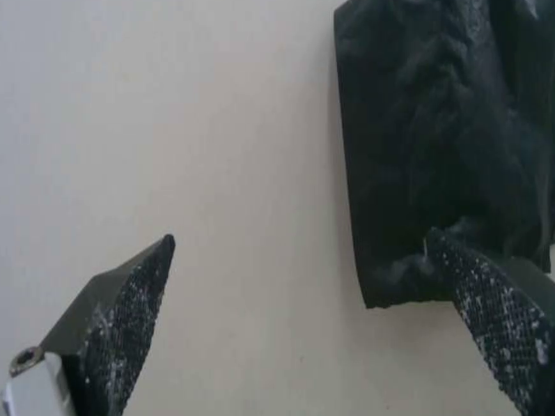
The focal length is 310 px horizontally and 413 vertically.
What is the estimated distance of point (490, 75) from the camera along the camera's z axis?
373mm

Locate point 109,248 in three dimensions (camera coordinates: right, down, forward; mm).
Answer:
(-240, 43, 441)

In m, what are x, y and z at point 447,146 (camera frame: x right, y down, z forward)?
(0.202, -0.055, 0.373)

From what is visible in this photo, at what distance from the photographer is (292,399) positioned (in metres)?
0.500

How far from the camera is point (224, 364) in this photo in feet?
1.572

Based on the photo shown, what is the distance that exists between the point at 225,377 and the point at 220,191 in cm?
22.3

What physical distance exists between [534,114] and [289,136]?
0.308m

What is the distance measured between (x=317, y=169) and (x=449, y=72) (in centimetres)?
17.7

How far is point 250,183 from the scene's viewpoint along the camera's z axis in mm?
427

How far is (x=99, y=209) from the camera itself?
16.88 inches

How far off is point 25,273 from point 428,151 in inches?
22.28

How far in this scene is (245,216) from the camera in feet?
1.426

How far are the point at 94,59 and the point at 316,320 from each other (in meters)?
0.405

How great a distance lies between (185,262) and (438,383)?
0.432 meters

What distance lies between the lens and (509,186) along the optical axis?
0.378 metres

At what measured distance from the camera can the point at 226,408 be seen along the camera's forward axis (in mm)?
494

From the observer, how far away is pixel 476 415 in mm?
514

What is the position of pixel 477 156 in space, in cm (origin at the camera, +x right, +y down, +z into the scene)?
(23.9, -4.6, 37.2)
